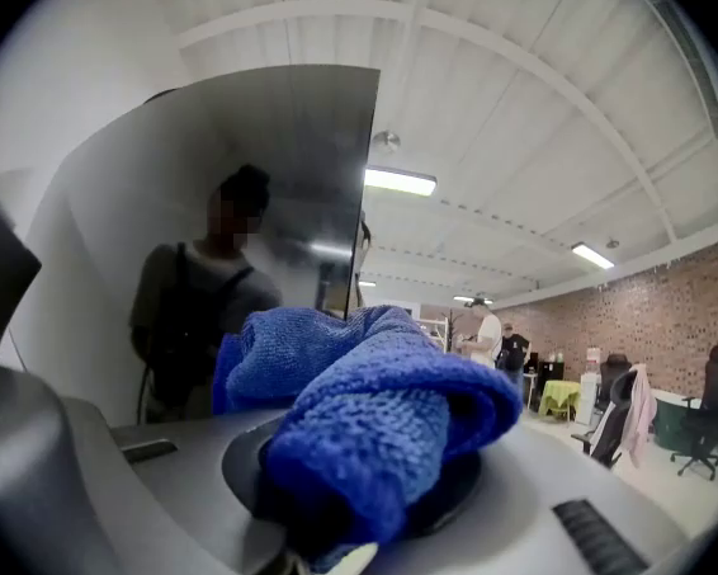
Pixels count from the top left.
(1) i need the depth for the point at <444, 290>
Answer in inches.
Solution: 175.5 inches
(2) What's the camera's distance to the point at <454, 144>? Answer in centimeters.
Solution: 139.3 centimeters
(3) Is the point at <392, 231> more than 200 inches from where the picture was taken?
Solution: nope
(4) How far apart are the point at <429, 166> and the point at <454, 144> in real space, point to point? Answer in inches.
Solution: 13.7 inches
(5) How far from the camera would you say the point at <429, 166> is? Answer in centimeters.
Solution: 170.2 centimeters
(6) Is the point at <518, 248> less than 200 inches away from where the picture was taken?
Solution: yep
